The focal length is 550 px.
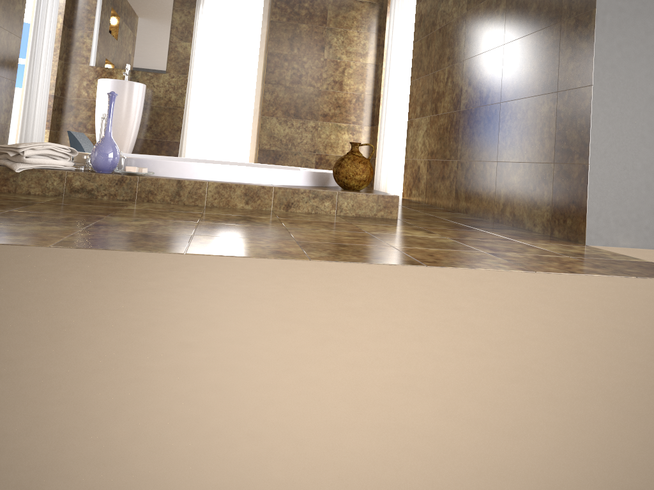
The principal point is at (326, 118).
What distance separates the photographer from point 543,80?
9.47 feet

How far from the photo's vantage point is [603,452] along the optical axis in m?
0.56

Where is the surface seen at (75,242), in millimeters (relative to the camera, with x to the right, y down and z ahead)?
(-673, 331, 1474)

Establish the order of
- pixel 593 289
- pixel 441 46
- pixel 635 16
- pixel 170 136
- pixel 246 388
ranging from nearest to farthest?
pixel 246 388 → pixel 593 289 → pixel 635 16 → pixel 441 46 → pixel 170 136

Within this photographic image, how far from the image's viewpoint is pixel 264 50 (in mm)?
6207

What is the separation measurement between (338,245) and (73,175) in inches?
60.3

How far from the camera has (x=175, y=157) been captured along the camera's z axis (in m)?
4.48

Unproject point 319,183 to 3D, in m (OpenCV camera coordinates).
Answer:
(-0.04, 0.39, 3.27)

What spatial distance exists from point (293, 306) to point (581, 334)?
520 millimetres

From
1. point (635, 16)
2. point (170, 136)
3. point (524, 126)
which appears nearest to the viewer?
point (635, 16)

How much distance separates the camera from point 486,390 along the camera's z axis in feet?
2.29

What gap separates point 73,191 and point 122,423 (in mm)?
2352

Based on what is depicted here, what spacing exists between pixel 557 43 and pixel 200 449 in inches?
107

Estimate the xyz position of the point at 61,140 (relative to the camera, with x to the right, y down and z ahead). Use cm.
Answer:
(-272, 22, 566)

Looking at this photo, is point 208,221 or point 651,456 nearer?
point 651,456

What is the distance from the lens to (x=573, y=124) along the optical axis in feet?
8.52

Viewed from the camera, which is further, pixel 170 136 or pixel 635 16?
pixel 170 136

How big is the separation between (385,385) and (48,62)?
521 cm

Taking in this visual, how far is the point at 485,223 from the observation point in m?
3.09

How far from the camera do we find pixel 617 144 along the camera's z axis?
2.49 m

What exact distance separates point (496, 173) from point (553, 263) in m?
1.52

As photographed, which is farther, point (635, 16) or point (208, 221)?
point (635, 16)

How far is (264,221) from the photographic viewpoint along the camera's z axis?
2.32 m
